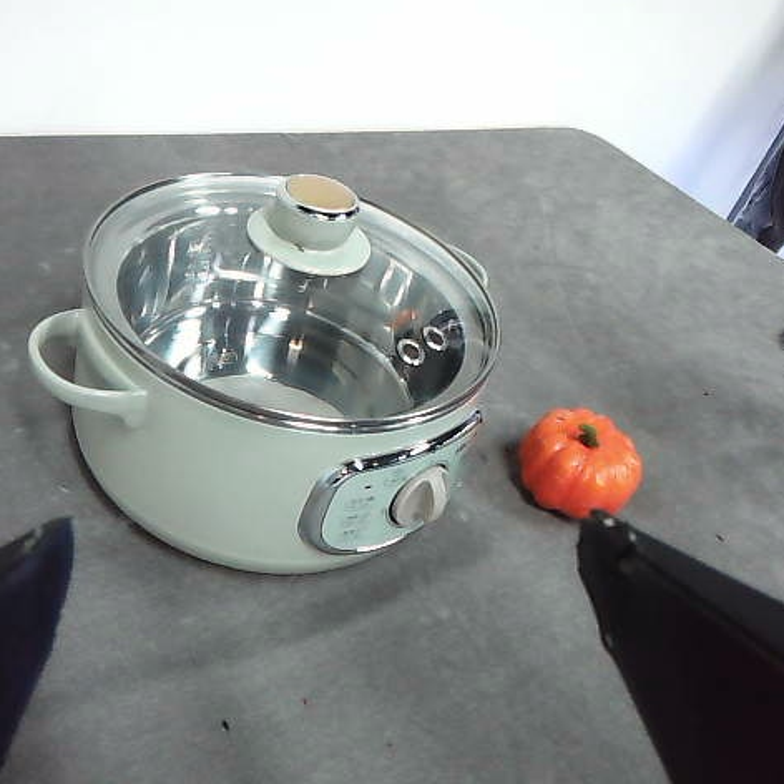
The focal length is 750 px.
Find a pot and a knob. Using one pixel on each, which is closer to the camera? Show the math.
Pot: at (286, 347), depth ≈ 54.8 cm
Knob: at (419, 502), depth ≈ 39.7 cm
Compare the depths: 39.7 < 54.8
Answer: knob
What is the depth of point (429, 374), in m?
0.490
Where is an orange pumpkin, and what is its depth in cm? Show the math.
Pixel: (580, 467)
Opposite edges: (534, 425), (622, 506)
Span in the image = √((622 − 534)² + (506 − 425)²) = 120 px
True span ≈ 7.9 cm
Distance from the camera = focal length × true span ÷ span in the image = 750 × 7.9 ÷ 120 = 49.4 cm
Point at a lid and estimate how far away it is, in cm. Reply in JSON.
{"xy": [311, 261], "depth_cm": 40.0}
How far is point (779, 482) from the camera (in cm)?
62.0
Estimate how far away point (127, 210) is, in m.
0.452
